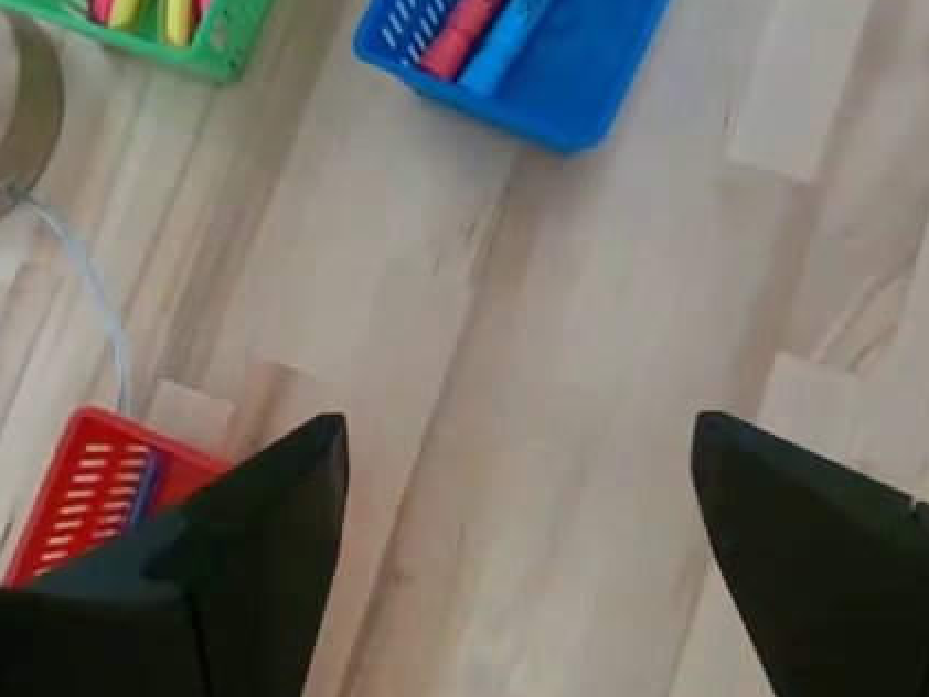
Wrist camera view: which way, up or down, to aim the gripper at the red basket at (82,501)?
down
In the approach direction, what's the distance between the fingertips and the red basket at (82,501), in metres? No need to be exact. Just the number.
0.17
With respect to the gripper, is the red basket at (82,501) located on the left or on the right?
left
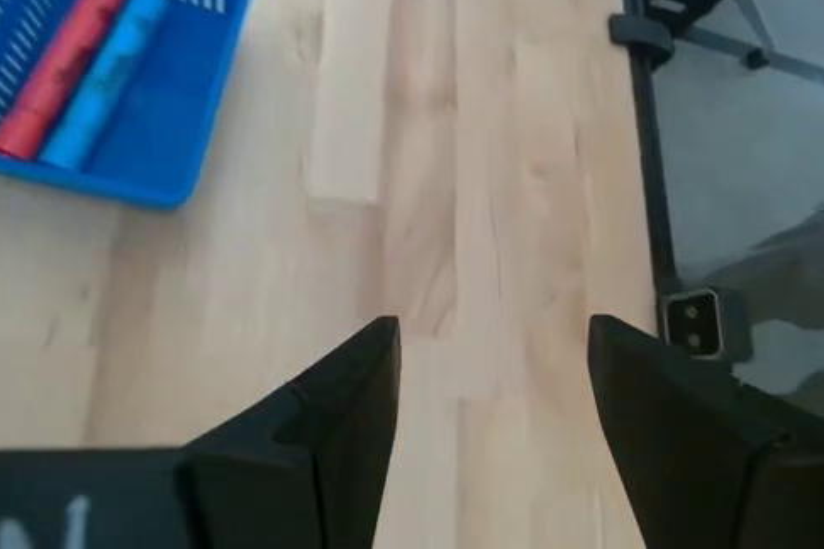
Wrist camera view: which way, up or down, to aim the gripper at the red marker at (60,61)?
up
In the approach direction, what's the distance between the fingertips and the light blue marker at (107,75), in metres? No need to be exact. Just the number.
0.20
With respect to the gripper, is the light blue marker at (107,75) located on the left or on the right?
left
